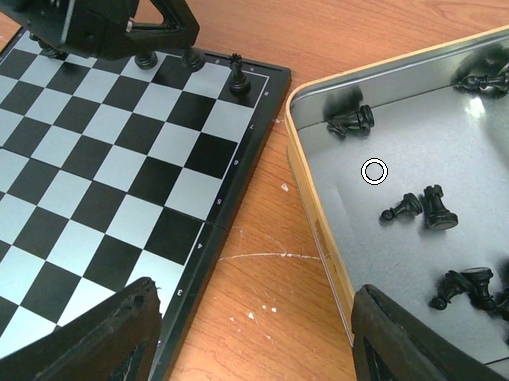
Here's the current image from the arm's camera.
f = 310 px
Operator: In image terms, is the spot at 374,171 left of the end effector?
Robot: no
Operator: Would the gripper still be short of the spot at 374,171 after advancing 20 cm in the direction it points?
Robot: no
